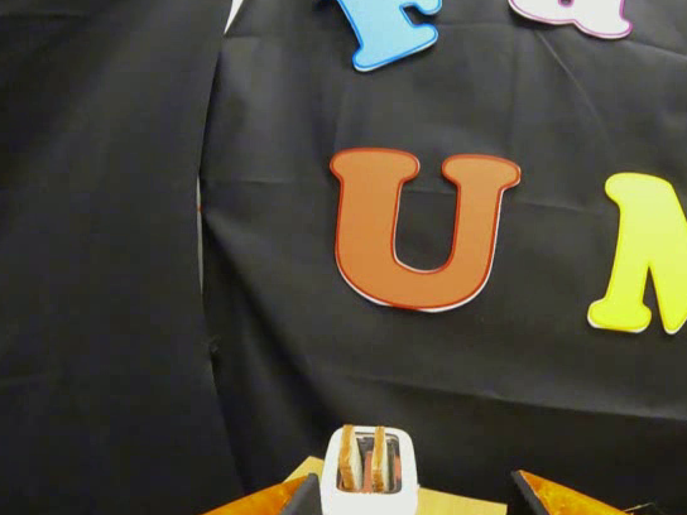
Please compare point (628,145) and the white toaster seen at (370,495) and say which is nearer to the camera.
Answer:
white toaster seen at (370,495)
